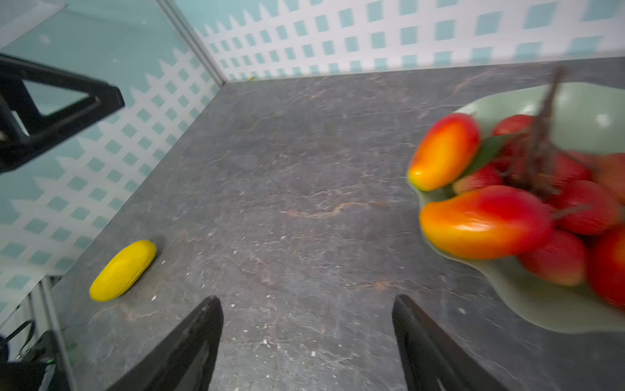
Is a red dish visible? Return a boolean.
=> False
